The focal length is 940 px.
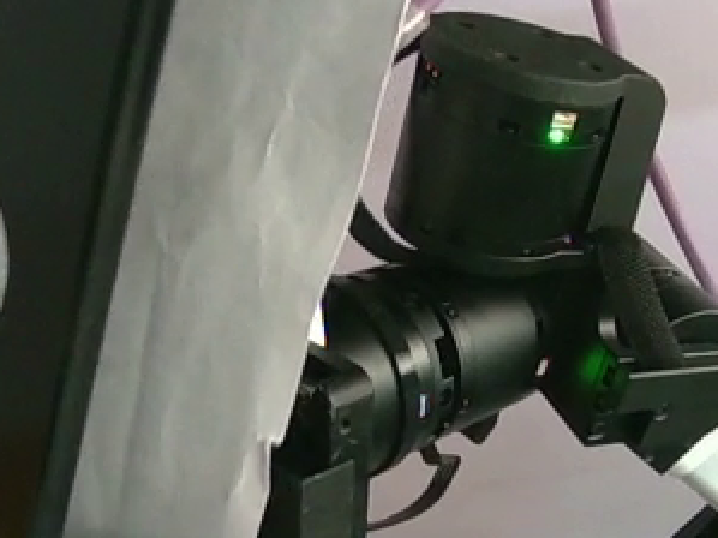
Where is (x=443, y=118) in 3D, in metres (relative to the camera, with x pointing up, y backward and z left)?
(0.040, -0.249, -0.023)

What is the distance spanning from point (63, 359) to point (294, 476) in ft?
0.431

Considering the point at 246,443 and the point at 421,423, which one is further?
the point at 421,423

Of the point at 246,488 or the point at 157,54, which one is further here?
the point at 246,488

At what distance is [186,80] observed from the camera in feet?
0.248

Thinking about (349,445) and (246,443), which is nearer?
(246,443)

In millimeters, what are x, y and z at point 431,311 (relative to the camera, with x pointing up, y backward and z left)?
(-12, -264, -21)

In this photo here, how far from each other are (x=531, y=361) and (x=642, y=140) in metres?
0.075

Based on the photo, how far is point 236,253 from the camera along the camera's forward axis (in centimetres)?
8.4

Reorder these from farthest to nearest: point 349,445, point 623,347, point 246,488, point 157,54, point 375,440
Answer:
point 623,347, point 375,440, point 349,445, point 246,488, point 157,54

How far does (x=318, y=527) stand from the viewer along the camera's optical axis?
21.4cm

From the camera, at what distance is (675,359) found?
27.8cm

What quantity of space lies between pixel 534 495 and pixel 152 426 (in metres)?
0.818

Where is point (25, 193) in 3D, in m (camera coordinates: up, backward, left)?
(0.007, -0.087, 0.029)

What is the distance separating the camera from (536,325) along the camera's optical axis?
0.952 feet

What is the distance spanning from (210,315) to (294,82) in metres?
0.023

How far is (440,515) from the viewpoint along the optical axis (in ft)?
2.971

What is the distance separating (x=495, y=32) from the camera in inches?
10.29

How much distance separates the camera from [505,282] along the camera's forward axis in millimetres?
283

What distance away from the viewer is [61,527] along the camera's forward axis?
0.096 metres

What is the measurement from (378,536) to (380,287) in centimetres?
72.0

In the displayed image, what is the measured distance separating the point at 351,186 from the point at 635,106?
0.639ft

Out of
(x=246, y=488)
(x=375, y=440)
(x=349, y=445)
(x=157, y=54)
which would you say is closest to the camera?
(x=157, y=54)
